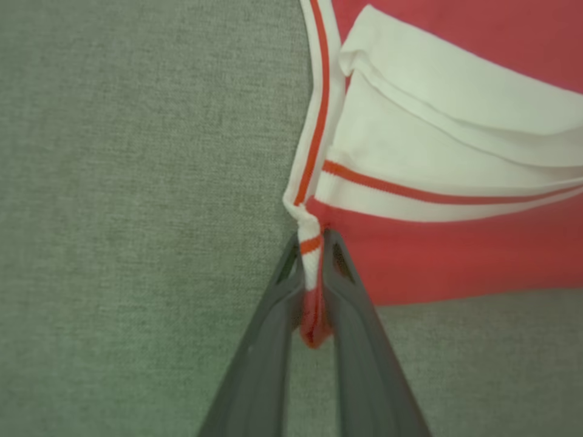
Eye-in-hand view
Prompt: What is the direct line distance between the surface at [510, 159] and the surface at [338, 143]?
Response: about 7.3 cm

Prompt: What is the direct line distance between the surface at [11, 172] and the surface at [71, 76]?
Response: about 4.5 cm

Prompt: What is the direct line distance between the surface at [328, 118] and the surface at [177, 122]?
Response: about 6.2 cm

